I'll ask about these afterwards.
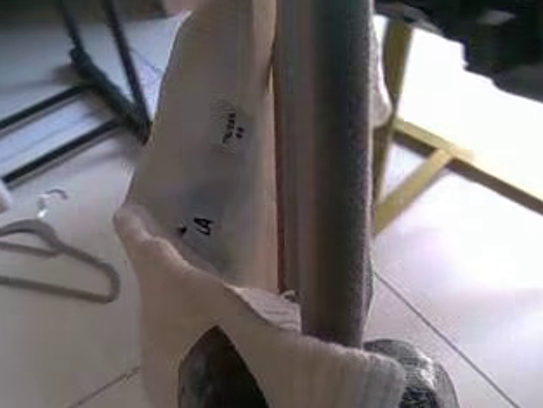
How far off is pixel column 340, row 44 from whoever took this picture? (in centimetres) 6.2
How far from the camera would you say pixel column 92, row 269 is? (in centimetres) 106.3
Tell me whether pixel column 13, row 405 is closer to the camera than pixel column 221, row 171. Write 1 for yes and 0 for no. 0
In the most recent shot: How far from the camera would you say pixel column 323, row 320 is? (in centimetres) 6.2
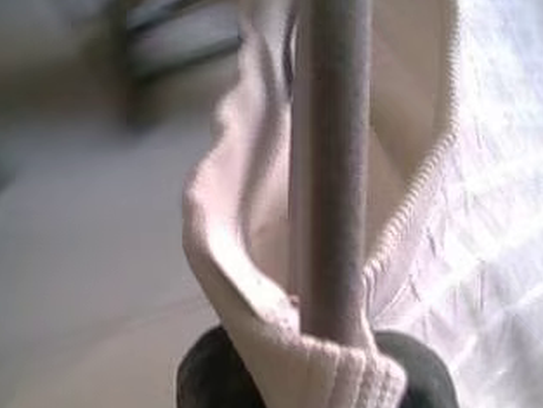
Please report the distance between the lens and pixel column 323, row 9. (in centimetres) 6.5
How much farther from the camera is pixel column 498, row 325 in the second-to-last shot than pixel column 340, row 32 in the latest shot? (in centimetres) 88.3
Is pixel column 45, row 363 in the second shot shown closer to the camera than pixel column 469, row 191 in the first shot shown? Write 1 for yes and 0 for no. 1
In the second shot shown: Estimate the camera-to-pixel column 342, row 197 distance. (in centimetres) 6.3
